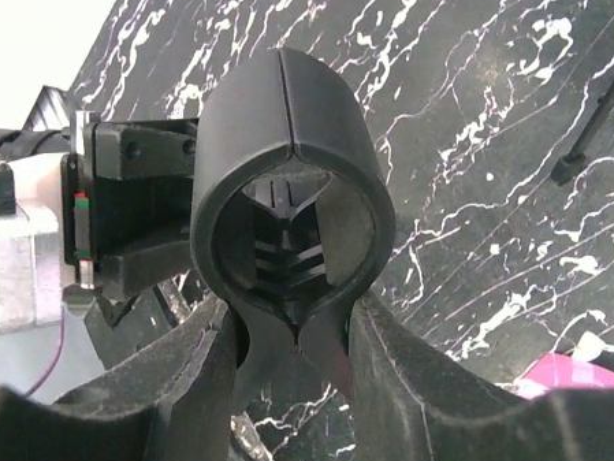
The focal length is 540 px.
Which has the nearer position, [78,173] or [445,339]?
[78,173]

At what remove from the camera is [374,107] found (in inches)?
16.82

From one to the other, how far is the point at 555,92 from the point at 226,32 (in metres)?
0.344

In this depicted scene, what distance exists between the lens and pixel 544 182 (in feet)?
1.112

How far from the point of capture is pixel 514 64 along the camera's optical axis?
1.179 feet

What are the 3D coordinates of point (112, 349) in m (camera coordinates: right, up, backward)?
(-0.226, -0.138, -0.619)

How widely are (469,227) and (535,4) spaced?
0.508 ft

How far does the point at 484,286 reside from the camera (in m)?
0.356

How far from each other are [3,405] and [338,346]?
0.117 meters

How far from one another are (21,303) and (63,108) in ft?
2.246

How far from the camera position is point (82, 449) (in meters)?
0.046

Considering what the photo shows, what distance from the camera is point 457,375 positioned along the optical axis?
8.4cm

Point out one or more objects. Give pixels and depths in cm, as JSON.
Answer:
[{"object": "round black clip", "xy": [293, 123], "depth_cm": 12.2}]

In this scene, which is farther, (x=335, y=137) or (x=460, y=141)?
(x=460, y=141)

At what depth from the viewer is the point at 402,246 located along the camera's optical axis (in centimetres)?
39.8

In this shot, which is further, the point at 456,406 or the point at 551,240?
the point at 551,240

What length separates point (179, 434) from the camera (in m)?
0.074

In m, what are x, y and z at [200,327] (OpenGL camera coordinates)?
(-0.021, -0.019, -0.107)
